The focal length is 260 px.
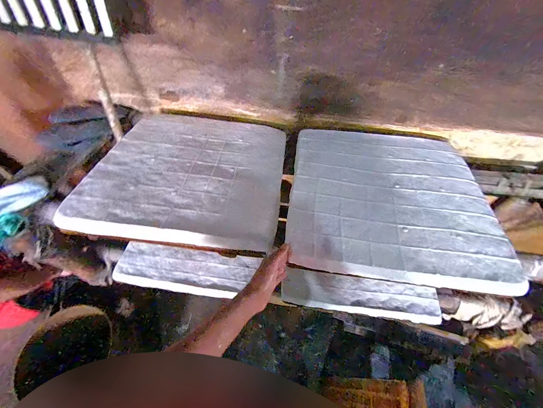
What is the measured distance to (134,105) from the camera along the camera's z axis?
1.018 m

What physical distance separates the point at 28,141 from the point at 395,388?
178.4 centimetres

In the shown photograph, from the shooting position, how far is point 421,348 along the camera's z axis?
1109 millimetres

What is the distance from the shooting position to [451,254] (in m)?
0.568

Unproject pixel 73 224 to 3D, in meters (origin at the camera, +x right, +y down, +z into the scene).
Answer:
(-0.462, 0.048, 0.596)

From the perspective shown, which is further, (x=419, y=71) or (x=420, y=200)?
(x=419, y=71)

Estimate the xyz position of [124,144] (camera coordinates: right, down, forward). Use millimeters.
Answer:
(-452, -182, 788)

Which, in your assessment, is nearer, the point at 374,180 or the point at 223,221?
the point at 223,221

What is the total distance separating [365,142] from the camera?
843mm

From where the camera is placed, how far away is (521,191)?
0.838 meters

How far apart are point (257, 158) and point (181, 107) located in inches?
16.16

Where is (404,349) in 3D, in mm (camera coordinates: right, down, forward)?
(590, 647, 1140)

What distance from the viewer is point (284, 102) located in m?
0.892

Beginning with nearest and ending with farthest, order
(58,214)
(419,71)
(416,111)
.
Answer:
1. (58,214)
2. (419,71)
3. (416,111)

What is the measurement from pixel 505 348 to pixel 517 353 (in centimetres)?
3.3

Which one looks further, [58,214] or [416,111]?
[416,111]

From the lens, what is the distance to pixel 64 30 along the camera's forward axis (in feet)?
2.175

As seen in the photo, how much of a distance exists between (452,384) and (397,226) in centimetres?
94.1

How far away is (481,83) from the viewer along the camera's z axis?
2.450 feet

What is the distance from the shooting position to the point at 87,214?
1.966ft

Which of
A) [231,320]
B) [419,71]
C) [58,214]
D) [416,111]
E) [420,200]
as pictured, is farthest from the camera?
[416,111]

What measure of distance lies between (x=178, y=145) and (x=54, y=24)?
16.15 inches

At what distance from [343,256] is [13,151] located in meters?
1.462
